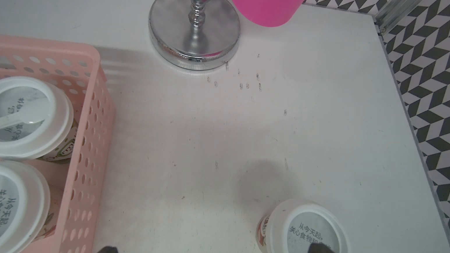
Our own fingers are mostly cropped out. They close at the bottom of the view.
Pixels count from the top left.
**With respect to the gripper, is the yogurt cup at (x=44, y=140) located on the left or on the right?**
I'm going with left.

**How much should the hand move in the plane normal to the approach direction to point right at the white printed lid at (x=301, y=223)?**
Go 9.1 centimeters right and 5.9 centimeters down.

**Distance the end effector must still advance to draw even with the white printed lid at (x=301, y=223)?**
7.0 centimeters along the approach axis.

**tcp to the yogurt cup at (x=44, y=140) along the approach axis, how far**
Approx. 8.5 centimeters.

